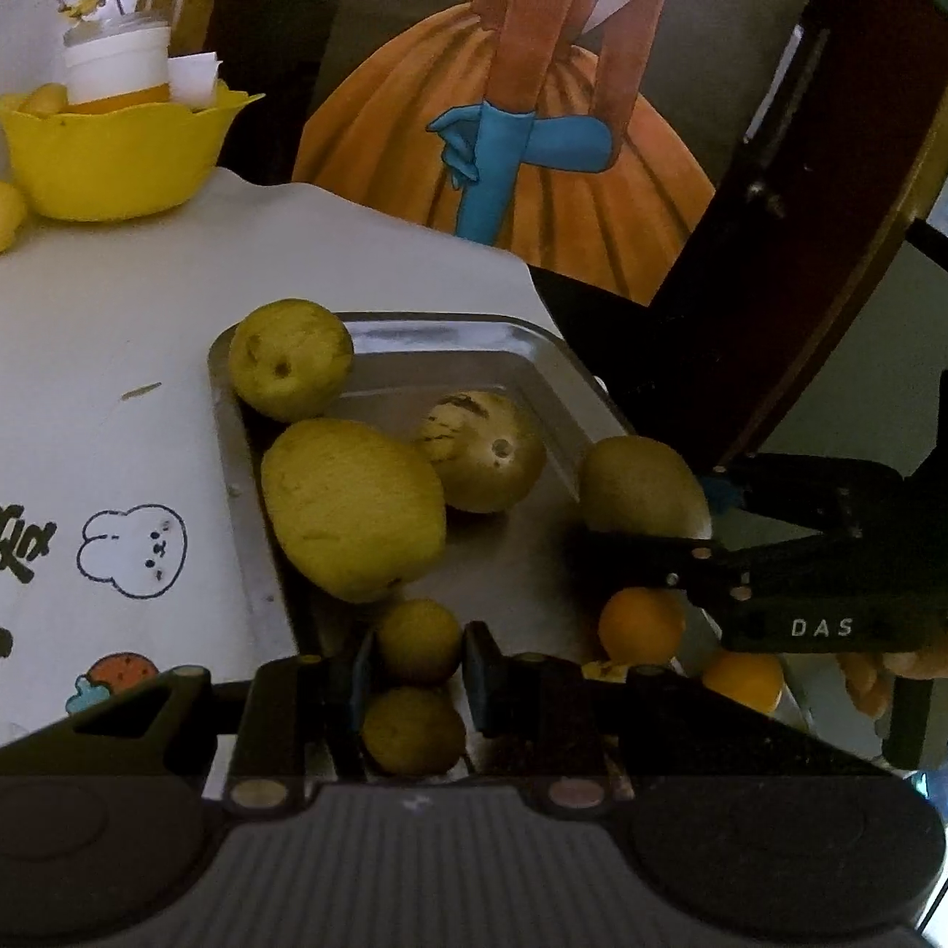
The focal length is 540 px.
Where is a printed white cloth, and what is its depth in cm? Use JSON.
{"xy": [47, 408], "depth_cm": 19.2}
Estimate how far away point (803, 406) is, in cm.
62.0
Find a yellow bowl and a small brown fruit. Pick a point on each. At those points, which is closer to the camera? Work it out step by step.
Yellow bowl: pixel (122, 157), depth ≈ 25.6 cm
Small brown fruit: pixel (418, 642), depth ≈ 14.4 cm
Compare the depths: 14.4 < 25.6
Answer: small brown fruit
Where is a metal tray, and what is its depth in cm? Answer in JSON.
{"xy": [471, 351], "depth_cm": 30.2}
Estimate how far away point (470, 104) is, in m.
0.554
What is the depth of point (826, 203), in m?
0.521
